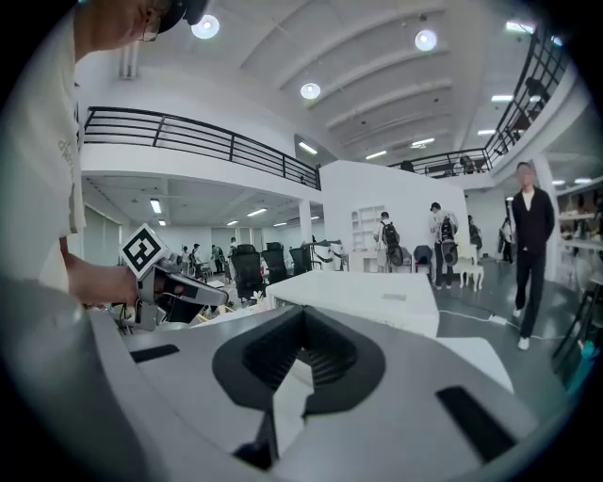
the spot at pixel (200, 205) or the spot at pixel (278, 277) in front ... The spot at pixel (278, 277)
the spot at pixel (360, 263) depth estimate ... 3.3 m
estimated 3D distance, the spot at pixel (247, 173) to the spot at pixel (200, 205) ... 2.3 m
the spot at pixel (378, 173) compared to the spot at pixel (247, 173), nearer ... The spot at pixel (247, 173)
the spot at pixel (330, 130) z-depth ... 5.5 m
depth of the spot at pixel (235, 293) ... 3.7 m
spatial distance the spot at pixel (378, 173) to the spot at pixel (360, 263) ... 2.4 m
